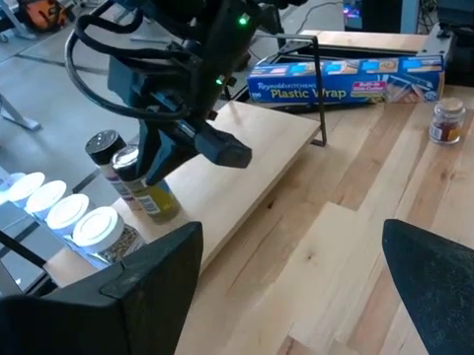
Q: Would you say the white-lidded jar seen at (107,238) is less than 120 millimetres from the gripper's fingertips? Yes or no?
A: No
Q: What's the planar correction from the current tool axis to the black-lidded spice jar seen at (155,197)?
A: 140 millimetres to the left; 100 millimetres down
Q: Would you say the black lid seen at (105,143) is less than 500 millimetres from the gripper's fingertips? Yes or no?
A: Yes
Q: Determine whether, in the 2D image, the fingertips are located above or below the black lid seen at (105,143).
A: Below
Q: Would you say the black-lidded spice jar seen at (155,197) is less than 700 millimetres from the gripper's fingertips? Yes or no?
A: Yes
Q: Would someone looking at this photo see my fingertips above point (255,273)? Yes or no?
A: Yes
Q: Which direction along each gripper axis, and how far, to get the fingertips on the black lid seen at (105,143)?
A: 199 millimetres to the left; 35 millimetres down; 282 millimetres forward
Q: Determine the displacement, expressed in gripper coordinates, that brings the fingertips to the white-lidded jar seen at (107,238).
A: 149 millimetres to the left; 93 millimetres down; 156 millimetres forward
